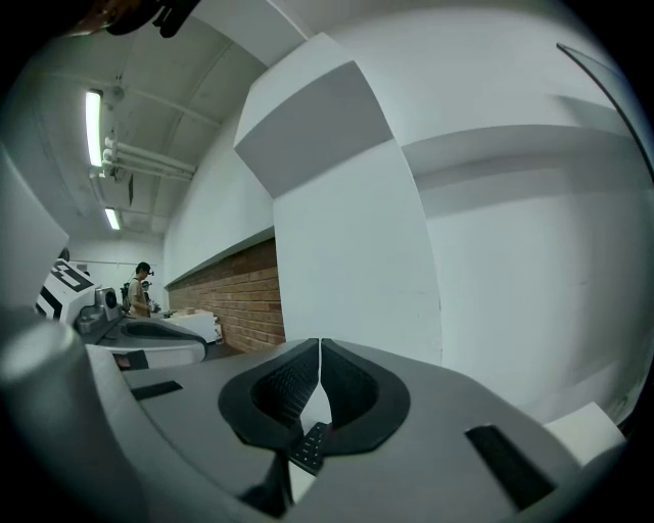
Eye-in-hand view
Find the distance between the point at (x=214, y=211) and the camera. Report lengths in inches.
Its depth is about 36.4 in.

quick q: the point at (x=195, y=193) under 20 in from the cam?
No

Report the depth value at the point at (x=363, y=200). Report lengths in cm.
I'd estimate 31.5 cm.

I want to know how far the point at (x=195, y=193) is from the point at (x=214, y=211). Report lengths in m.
roughly 0.830 m

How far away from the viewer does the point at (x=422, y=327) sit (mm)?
It's about 244 mm away.

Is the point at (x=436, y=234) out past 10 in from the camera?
Yes

